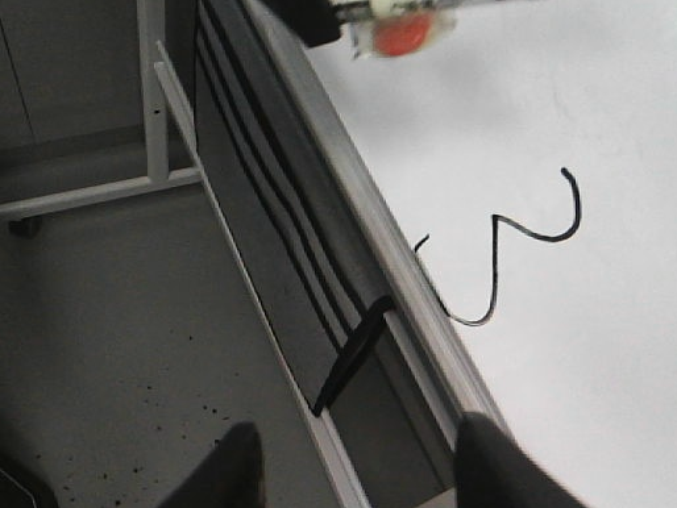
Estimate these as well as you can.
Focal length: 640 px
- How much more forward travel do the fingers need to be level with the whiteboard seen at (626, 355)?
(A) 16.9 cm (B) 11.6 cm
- A
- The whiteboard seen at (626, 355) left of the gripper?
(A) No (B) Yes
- A
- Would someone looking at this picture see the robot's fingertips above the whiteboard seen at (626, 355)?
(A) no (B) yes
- A
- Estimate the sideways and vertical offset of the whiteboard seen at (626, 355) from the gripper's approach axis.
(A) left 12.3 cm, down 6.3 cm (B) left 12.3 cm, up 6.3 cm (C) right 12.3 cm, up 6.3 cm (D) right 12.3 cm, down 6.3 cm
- D
